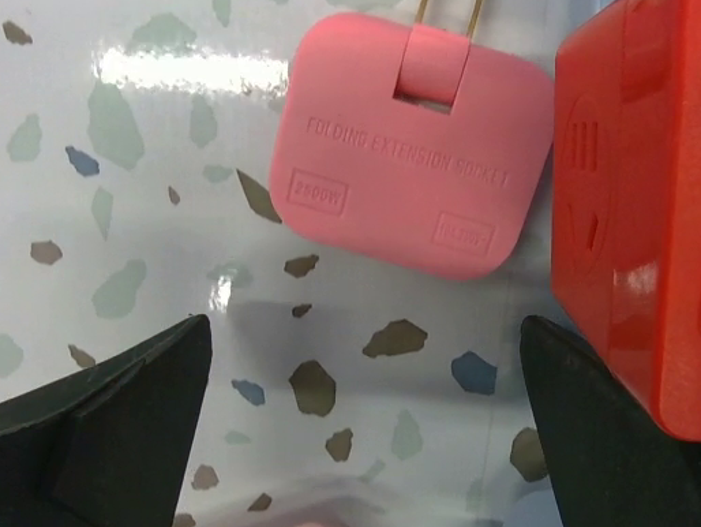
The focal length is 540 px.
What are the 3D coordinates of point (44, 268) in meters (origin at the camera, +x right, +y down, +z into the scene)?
(-0.095, 0.002, 0.169)

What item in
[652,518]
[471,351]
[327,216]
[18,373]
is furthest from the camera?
[18,373]

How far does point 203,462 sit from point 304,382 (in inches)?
1.85

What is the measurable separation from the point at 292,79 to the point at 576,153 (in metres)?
0.068

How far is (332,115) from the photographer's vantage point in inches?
5.11

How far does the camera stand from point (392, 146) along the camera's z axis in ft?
0.426

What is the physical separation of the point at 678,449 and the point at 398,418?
104 mm

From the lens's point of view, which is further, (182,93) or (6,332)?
(6,332)

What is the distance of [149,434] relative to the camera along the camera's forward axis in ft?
0.363

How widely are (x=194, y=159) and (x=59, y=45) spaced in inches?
1.89

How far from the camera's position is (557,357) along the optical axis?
11.8 centimetres

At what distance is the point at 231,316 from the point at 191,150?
0.164ft

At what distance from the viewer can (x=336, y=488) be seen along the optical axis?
0.578ft

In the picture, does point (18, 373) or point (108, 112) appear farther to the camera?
point (18, 373)

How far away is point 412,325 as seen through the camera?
0.159m

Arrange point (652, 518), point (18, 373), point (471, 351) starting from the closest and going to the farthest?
point (652, 518) → point (471, 351) → point (18, 373)

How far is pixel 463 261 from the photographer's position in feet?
0.445

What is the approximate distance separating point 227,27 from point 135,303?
86mm

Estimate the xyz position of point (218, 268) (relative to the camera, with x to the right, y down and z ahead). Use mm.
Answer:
(-39, 1, 162)

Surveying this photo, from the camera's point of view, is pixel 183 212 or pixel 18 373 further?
pixel 18 373

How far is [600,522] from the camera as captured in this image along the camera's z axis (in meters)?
0.096

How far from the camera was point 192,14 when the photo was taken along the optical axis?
0.144 meters

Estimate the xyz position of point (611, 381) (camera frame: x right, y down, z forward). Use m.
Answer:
(0.046, 0.021, 0.093)
